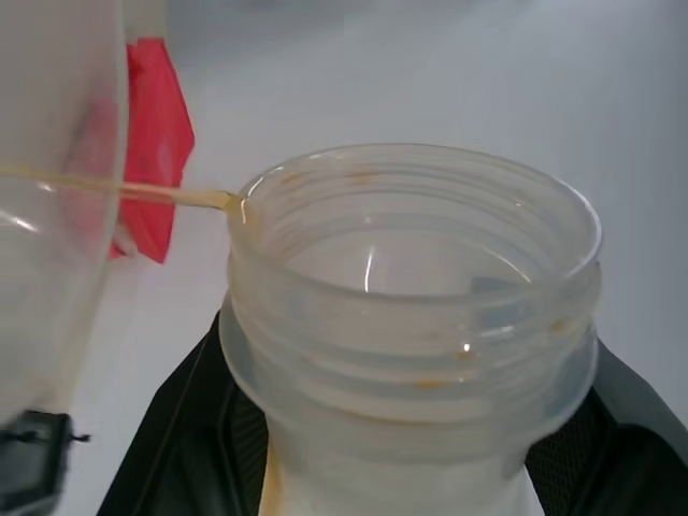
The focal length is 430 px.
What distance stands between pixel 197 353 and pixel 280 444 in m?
0.021

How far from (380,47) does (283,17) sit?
0.222m

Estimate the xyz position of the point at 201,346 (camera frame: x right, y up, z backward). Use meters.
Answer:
(-0.023, -0.015, -0.070)

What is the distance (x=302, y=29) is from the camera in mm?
846

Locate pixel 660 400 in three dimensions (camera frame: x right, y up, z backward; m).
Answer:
(0.049, -0.022, -0.064)

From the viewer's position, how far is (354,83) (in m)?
0.791

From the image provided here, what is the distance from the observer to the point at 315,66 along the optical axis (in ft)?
2.666

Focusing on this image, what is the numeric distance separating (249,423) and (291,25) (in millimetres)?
937

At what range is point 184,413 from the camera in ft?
0.201

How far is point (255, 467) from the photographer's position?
68 millimetres

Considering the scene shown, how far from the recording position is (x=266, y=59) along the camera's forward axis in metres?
0.830

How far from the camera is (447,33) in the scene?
805 millimetres

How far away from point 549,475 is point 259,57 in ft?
2.996

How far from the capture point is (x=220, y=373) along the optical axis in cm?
6.6

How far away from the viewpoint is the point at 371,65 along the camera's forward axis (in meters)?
0.797

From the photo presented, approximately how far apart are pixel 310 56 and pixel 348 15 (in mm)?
122

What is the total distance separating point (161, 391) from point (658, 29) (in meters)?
1.097

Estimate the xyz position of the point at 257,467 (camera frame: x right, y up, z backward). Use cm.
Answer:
(-1.3, -3.4, -6.8)
